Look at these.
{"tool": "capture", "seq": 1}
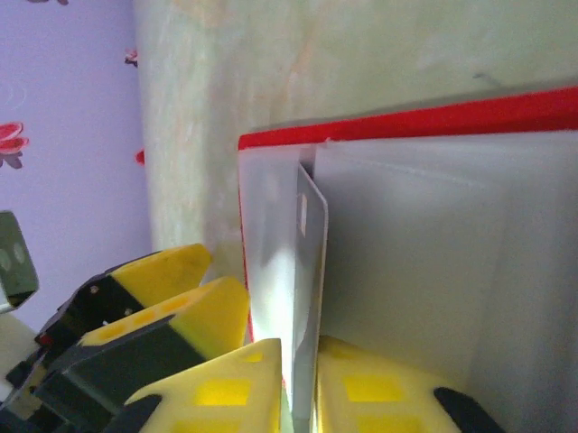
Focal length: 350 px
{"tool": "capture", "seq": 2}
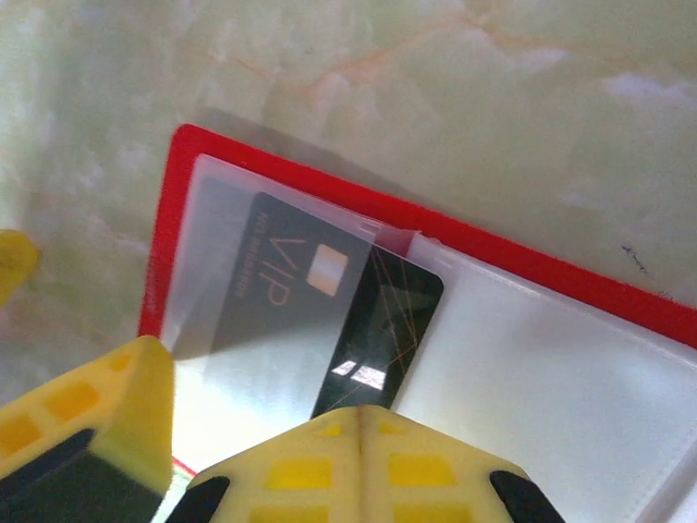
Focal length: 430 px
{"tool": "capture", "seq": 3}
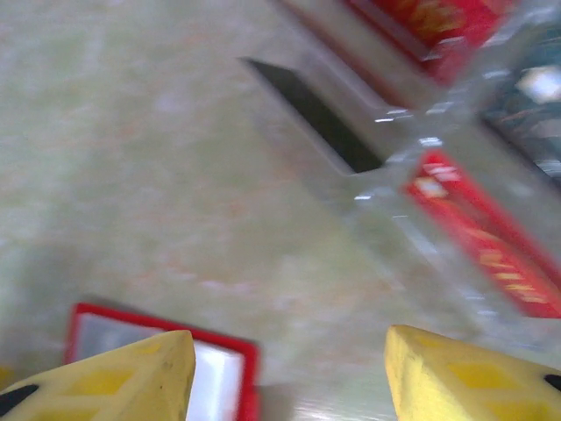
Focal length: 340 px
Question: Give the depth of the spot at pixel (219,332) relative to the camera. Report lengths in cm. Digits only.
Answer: 24.1

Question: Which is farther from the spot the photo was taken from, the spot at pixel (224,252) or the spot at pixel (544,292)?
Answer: spot at pixel (224,252)

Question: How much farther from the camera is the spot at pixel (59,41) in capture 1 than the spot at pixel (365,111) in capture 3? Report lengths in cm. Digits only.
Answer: 34.1

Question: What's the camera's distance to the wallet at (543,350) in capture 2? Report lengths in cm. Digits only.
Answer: 8.8

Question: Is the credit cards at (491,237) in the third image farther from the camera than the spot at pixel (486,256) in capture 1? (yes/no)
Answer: Yes.

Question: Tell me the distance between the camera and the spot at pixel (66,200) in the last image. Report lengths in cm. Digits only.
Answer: 29.7

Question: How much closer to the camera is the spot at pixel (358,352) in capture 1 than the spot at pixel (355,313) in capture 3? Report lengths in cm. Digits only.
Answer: 13.4

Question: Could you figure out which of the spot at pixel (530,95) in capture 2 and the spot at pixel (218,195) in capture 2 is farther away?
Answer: spot at pixel (218,195) in capture 2

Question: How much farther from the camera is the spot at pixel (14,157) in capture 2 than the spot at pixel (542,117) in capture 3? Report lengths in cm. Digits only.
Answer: 5.7

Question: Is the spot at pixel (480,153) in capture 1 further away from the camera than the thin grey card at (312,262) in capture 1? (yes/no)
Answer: No.

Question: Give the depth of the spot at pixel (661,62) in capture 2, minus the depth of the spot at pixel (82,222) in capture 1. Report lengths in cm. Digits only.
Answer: -50.0

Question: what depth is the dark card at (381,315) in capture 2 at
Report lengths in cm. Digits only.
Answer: 10.1

